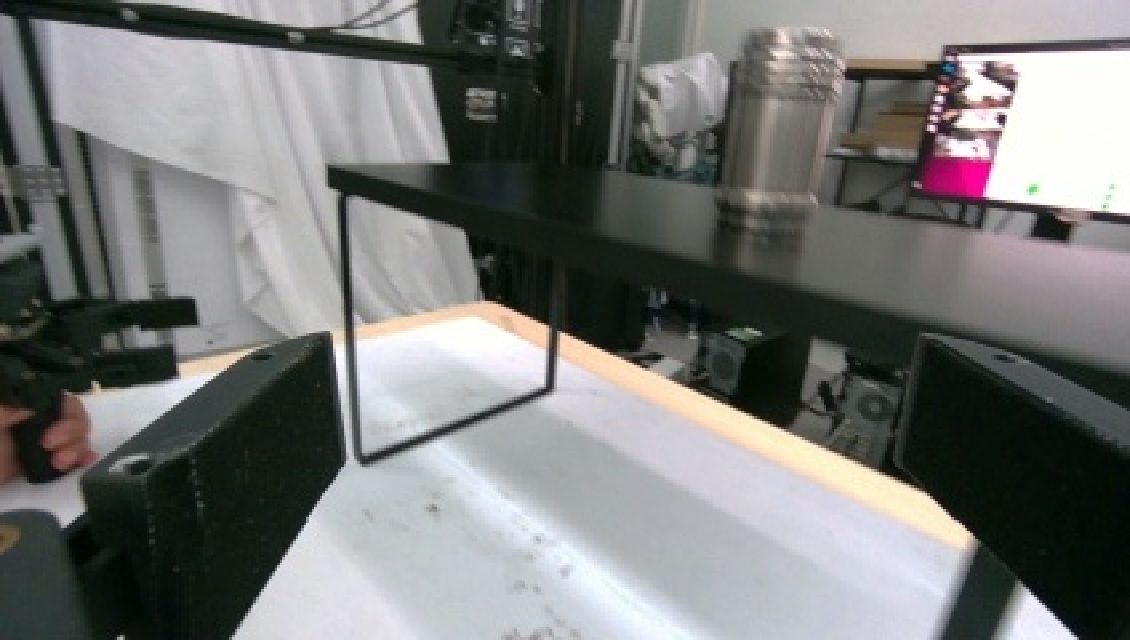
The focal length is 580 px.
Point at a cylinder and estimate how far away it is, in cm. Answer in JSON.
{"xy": [787, 73], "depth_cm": 22.7}
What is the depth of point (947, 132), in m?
1.408
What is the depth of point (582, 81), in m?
2.326
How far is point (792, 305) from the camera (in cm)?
16.9
